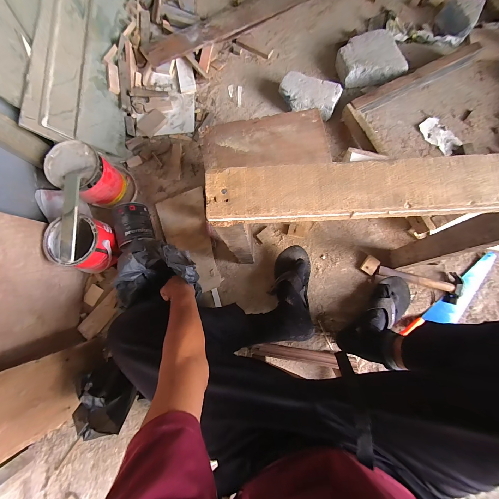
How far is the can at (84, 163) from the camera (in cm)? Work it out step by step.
Edge pixels: (47, 153), (126, 192)
True size ~ 28.9 cm
Size in pixels = sqrt((126 - 47)**2 + (192 - 153)**2) = 88 px
Focal length ~ 220 px
Distance from the camera = focal length * true size / size in pixels = 220 * 28.9 / 88 = 72.2 cm
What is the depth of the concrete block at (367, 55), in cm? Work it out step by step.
Edge pixels: (336, 73), (398, 48)
True size ~ 24.7 cm
Size in pixels = sqrt((398 - 336)**2 + (73 - 48)**2) = 67 px
Distance from the camera = focal length * true size / size in pixels = 220 * 24.7 / 67 = 81.1 cm
